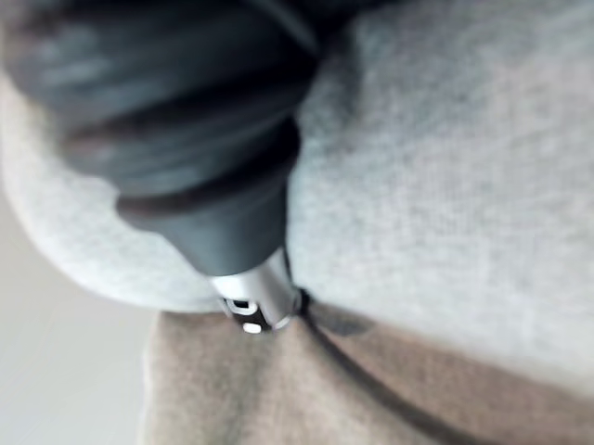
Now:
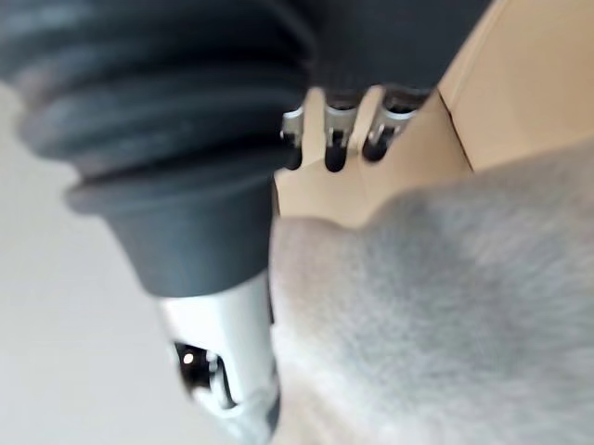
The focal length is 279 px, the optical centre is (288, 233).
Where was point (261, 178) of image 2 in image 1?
on the gripper
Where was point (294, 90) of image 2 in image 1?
on the gripper
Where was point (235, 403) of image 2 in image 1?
moved
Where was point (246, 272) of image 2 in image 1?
on the gripper
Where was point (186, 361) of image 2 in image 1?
on the gripper
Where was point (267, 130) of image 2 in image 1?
on the gripper
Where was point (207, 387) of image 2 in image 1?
moved
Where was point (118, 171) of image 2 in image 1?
on the gripper
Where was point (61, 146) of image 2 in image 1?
on the gripper
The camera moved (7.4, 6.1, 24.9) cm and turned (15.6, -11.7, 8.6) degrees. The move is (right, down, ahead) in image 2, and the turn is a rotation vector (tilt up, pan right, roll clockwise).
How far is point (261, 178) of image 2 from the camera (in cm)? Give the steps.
Same point in image 1: it moves with the camera, so can't triangulate
Depth ≈ 6.3 cm
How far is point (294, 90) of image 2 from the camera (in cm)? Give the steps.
Same point in image 1: it moves with the camera, so can't triangulate
Depth ≈ 5.9 cm
